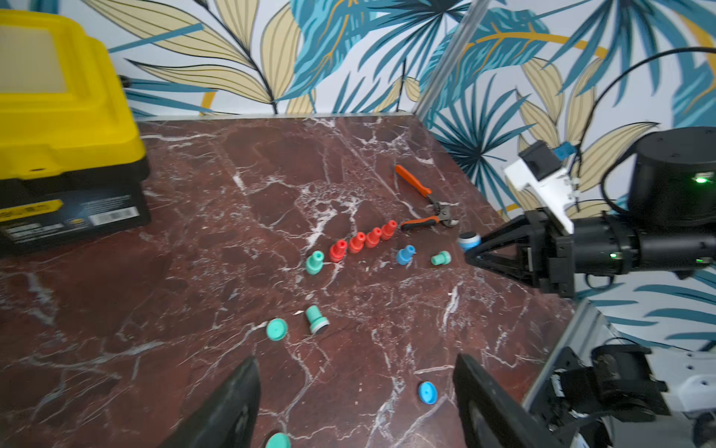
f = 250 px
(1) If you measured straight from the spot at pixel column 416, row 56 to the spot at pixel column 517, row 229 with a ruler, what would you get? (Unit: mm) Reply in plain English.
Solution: I'd say 648 mm.
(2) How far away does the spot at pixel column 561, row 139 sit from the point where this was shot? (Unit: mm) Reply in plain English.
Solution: Its depth is about 637 mm.
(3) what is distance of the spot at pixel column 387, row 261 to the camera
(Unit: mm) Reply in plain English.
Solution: Depth: 487 mm.
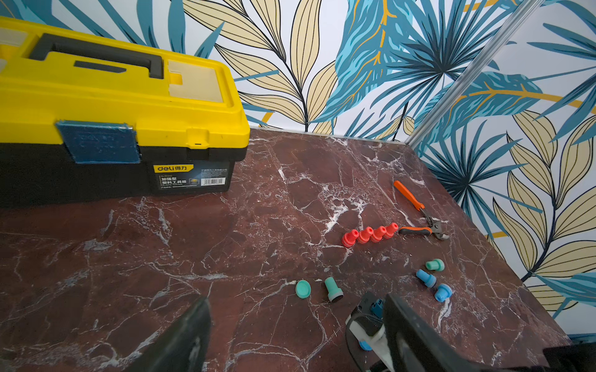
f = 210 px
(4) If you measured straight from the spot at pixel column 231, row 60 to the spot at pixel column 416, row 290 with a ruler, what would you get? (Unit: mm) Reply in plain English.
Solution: I'd say 636 mm.
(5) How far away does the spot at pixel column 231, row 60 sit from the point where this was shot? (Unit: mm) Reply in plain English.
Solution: Its depth is about 485 mm.
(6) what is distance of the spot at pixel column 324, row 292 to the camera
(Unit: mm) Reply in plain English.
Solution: Depth: 375 mm.
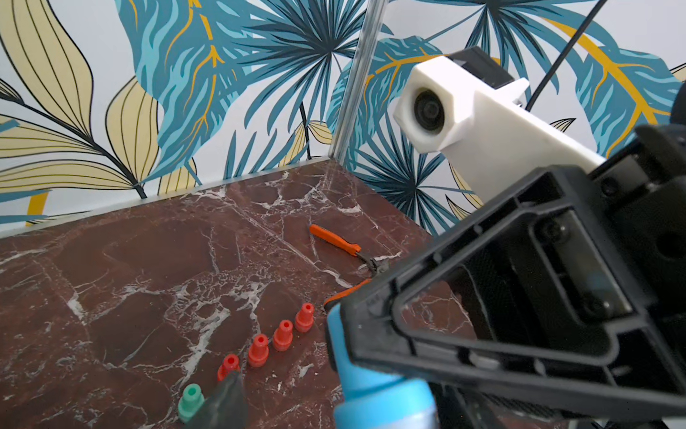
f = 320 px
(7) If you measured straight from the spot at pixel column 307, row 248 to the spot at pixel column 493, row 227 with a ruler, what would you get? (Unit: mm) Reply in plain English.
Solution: I'd say 541 mm.
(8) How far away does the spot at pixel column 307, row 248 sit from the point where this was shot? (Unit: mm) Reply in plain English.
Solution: Its depth is about 621 mm.
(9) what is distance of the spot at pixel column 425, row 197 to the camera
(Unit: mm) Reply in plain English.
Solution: Depth: 840 mm.
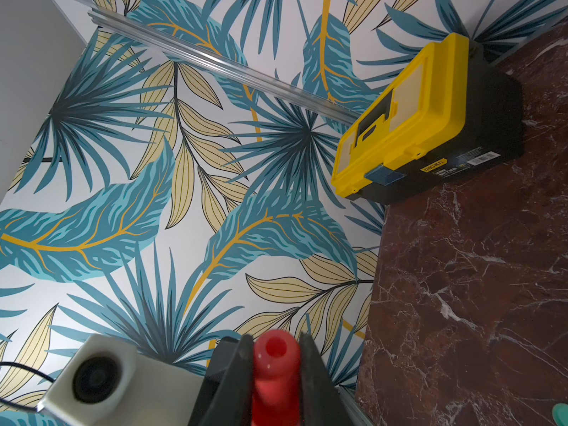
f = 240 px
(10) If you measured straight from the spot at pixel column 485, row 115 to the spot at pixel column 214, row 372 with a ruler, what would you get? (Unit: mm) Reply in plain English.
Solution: I'd say 473 mm.
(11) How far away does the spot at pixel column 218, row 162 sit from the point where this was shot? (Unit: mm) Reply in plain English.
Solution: Its depth is about 670 mm.
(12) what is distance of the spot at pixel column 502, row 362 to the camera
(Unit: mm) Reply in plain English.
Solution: Depth: 345 mm.
